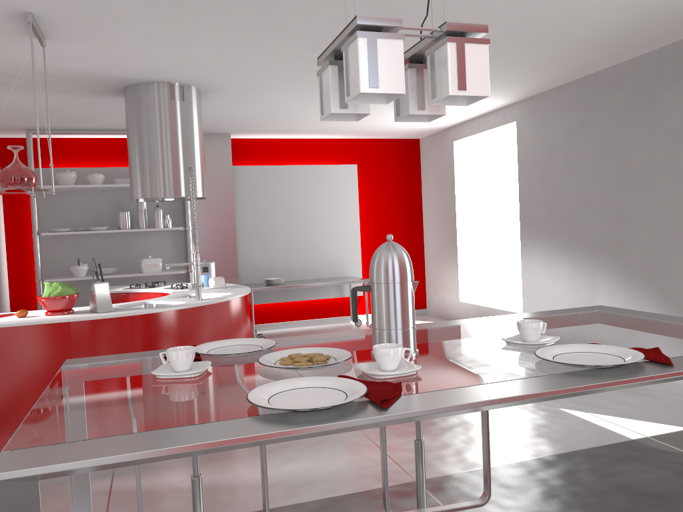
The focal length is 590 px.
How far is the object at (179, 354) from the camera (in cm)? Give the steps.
Edge pixels: (167, 352), (195, 352)
Actual span ≈ 7.3 cm
Apparent span = 195 - 167 = 28 px
Distance from the camera = focal length * actual span / apparent span = 590 * 7.3 / 28 = 153.8 cm
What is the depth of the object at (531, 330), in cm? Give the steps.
Edge pixels: (517, 328), (546, 328)
Actual span ≈ 7.0 cm
Apparent span = 546 - 517 = 29 px
Distance from the camera = focal length * actual span / apparent span = 590 * 7.0 / 29 = 142.4 cm
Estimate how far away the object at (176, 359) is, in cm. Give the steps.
Edge pixels: (159, 355), (195, 355)
Actual span ≈ 7.9 cm
Apparent span = 195 - 159 = 36 px
Distance from the camera = focal length * actual span / apparent span = 590 * 7.9 / 36 = 129.5 cm
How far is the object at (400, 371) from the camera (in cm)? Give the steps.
Edge pixels: (361, 371), (420, 366)
Actual span ≈ 12.4 cm
Apparent span = sqrt((420 - 361)^2 + (371 - 366)^2) = 59 px
Distance from the camera = focal length * actual span / apparent span = 590 * 12.4 / 59 = 124.0 cm
